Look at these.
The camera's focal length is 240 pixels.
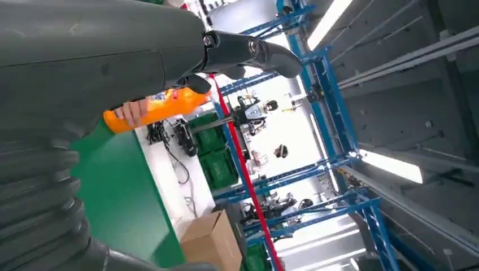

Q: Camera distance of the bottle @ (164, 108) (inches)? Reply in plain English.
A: Along the camera's viewing axis, the bottle @ (164, 108) is 25.7in out.
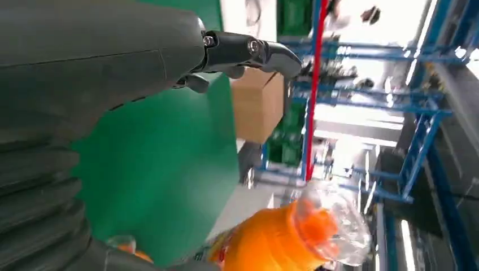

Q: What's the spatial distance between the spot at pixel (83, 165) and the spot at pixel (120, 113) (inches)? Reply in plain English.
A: Measured in 3D, the distance from the spot at pixel (83, 165) to the spot at pixel (120, 113) is 3.8in.
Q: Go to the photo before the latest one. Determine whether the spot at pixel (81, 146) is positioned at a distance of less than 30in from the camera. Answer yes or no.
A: Yes
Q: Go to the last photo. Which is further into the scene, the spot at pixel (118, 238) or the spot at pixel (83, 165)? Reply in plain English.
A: Measured from the camera, the farther of the spot at pixel (118, 238) and the spot at pixel (83, 165) is the spot at pixel (118, 238).
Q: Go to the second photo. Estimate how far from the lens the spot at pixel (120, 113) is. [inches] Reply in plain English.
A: The spot at pixel (120, 113) has a depth from the camera of 15.4in.
